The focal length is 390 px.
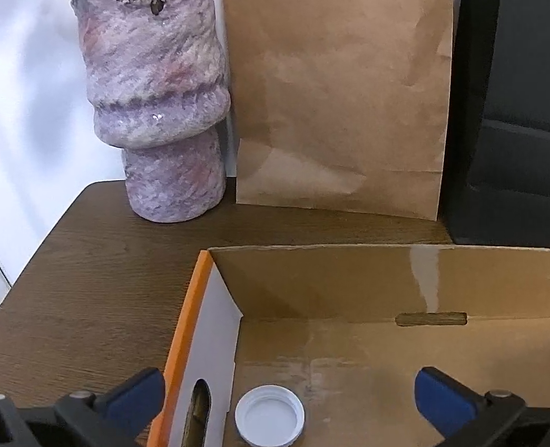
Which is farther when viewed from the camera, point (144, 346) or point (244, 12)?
point (244, 12)

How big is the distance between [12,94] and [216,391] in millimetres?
493

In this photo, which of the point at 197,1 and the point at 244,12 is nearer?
the point at 197,1

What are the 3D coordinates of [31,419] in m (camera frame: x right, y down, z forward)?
(-0.062, 0.046, 0.075)

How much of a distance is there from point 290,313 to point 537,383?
0.646 feet

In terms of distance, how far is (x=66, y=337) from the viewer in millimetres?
284

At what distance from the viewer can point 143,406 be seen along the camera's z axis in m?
0.112

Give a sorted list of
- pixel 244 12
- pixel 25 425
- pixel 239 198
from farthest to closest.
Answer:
pixel 239 198 > pixel 244 12 > pixel 25 425

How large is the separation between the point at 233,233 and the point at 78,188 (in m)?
0.296

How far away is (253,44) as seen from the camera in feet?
1.106

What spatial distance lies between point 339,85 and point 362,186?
101 mm

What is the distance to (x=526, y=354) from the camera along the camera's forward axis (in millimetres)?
244

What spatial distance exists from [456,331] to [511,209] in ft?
0.454

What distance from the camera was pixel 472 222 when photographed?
0.339 m

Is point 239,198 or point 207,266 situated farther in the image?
point 239,198

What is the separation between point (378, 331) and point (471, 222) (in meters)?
0.152

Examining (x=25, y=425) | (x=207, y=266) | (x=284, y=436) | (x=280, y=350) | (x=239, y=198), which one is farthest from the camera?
(x=239, y=198)

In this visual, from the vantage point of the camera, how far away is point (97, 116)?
0.328 metres

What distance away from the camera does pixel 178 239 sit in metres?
0.376

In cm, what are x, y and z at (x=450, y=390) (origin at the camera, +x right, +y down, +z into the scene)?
(5.4, 5.0, 10.3)

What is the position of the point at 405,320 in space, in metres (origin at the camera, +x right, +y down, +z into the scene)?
(0.098, 0.071, 0.277)

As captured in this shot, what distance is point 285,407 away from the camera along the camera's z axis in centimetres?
21.5

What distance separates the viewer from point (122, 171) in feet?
1.614
